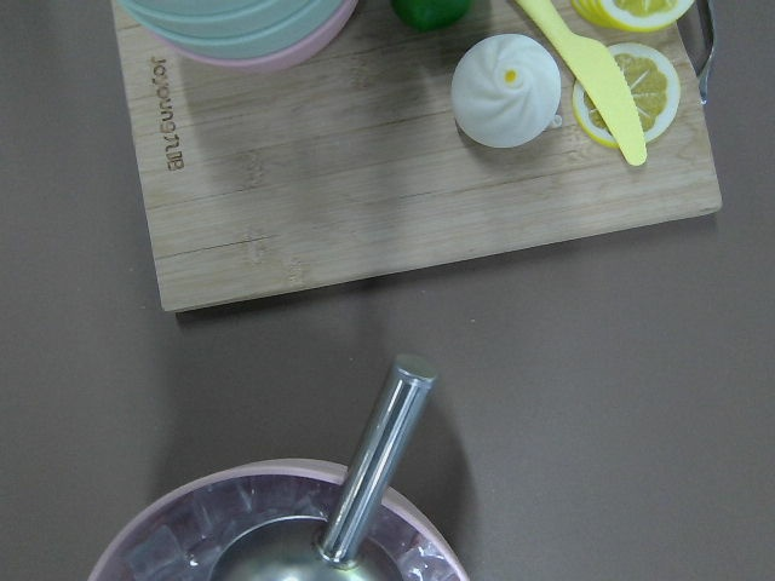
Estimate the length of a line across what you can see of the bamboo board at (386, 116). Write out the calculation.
True size ≈ 32.7 cm
Endpoints: (137, 159), (691, 65)
Size in pixels = sqrt((691 - 137)^2 + (159 - 65)^2) = 562 px
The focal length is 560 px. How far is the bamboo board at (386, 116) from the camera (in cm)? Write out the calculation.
Distance from the camera = focal length * true size / size in pixels = 560 * 32.7 / 562 = 32.6 cm
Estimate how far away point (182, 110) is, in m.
0.337
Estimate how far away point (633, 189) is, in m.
0.316
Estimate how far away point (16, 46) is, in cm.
36.2
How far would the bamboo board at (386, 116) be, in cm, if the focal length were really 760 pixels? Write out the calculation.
Distance from the camera = focal length * true size / size in pixels = 760 * 32.7 / 562 = 44.2 cm
